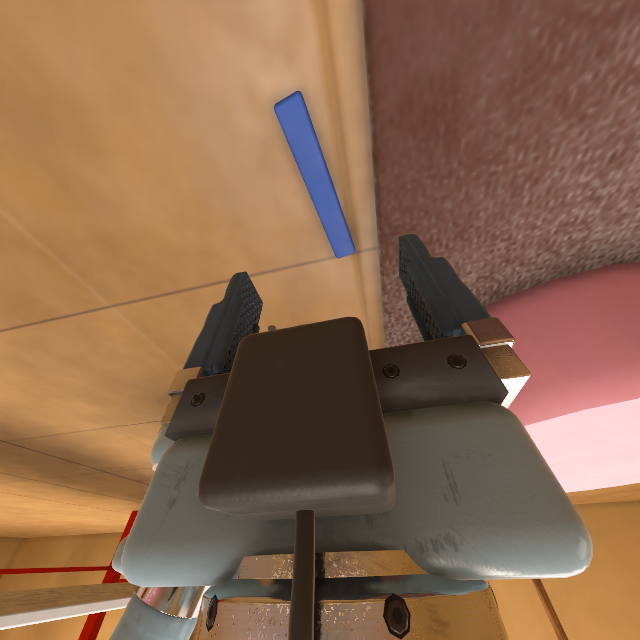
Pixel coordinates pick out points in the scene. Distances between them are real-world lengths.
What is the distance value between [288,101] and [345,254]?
17.3 cm

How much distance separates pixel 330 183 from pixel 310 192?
0.082 feet

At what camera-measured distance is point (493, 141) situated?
0.243 meters

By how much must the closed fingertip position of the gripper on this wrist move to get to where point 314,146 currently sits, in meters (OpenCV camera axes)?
(-0.008, -0.150, 0.093)

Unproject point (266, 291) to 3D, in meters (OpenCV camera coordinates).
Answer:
(-0.088, -0.047, 0.392)

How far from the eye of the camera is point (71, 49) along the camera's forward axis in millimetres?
205

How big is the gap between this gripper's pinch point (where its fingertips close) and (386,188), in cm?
18.1

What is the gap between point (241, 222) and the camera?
0.312 meters

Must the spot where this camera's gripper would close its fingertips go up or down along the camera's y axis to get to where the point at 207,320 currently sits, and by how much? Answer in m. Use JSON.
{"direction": "down", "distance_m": 0.031}

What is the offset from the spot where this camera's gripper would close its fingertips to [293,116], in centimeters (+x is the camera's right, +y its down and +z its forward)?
(-2.8, -16.7, 7.6)

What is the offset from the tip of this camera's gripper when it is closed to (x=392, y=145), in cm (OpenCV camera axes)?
(7.1, -14.7, 8.8)

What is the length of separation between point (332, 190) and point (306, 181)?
3.1cm

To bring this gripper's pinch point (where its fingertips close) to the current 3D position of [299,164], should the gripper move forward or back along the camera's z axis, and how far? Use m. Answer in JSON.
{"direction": "forward", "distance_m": 0.104}

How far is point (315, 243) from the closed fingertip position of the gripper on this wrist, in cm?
19.6

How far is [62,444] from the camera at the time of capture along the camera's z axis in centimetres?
84.5

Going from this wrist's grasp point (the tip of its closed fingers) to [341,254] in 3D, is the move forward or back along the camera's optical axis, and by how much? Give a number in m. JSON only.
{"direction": "forward", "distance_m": 0.182}

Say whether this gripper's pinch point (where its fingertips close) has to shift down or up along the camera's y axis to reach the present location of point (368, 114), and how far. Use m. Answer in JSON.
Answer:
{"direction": "up", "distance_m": 0.176}

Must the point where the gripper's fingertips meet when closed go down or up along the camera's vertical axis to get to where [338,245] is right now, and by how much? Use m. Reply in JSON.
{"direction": "up", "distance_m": 0.072}

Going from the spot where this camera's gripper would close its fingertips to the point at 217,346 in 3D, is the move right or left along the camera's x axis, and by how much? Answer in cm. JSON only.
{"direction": "left", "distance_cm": 4.9}

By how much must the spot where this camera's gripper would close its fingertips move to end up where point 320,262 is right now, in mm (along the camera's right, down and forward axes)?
(-2, -55, 201)
